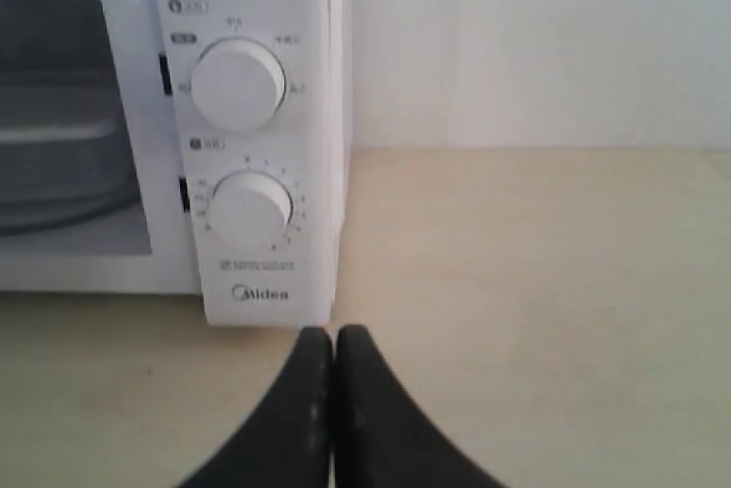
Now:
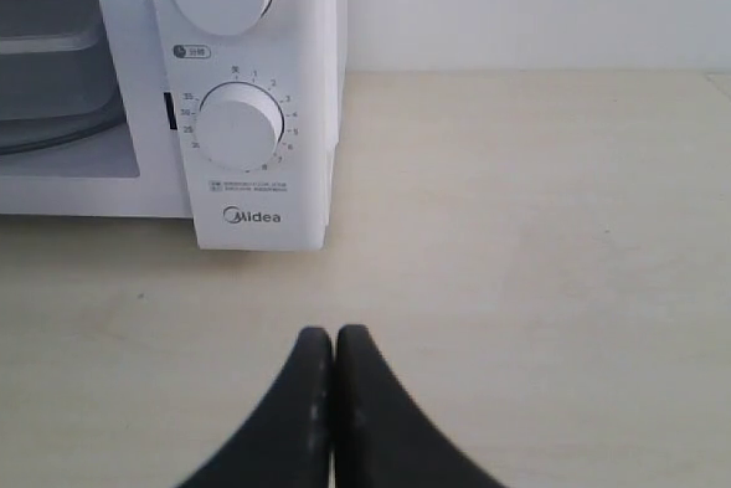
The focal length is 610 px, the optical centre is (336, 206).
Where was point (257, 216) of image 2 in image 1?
[265, 293]
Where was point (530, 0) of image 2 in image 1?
[523, 83]
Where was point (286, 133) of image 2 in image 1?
[294, 216]
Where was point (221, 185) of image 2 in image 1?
[231, 264]
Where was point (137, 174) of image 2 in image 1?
[149, 252]
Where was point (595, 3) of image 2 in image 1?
[585, 85]
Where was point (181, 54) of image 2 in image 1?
[197, 145]
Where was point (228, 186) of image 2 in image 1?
[238, 265]
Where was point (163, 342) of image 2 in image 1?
[171, 421]
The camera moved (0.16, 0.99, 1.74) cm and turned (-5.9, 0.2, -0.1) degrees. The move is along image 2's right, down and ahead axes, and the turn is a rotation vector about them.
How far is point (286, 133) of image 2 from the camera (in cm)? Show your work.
Match in image 1: (294, 216)
Lens distortion: small
Without the rotation = (294, 216) rotated by (5.9, -0.2, 0.1) degrees = (292, 153)
Disparity in y = 153 - 133 = 20 px
Pixels from centre = 153 - 206 = -53 px
Depth = (focal length * move down - pixels from centre * move ahead) / disparity = (610 * 0.99 - (-53) * 1.74) / 20 = (603.9 - (-92.22)) / 20 = 696.12 / 20 = 34.8 cm
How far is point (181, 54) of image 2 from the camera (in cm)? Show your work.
Match in image 1: (197, 145)
Lens distortion: small
Without the rotation = (197, 145) rotated by (5.9, -0.2, 0.1) degrees = (193, 80)
Disparity in y = 80 - 54 = 26 px
Pixels from centre = 80 - 206 = -126 px
Depth = (focal length * move down - pixels from centre * move ahead) / disparity = (610 * 0.99 - (-126) * 1.74) / 26 = (603.9 - (-219.24)) / 26 = 823.14 / 26 = 31.7 cm
